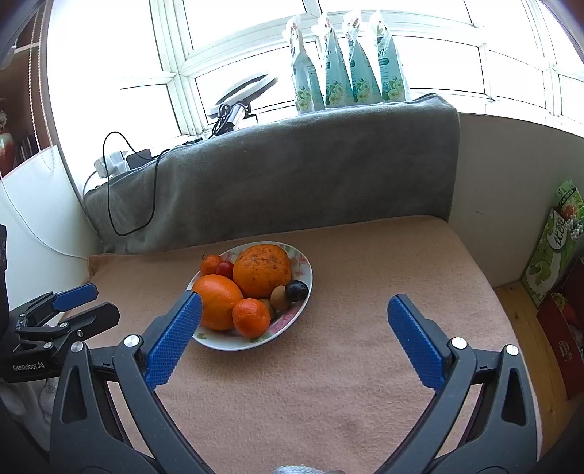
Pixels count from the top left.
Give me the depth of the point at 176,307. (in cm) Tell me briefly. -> It's about 8.7 cm away.
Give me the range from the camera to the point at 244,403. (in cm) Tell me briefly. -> That's 16.6 cm.
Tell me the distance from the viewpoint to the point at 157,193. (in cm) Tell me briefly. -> 35.1 cm from the camera.
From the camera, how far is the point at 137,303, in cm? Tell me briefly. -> Maybe 32.2 cm.
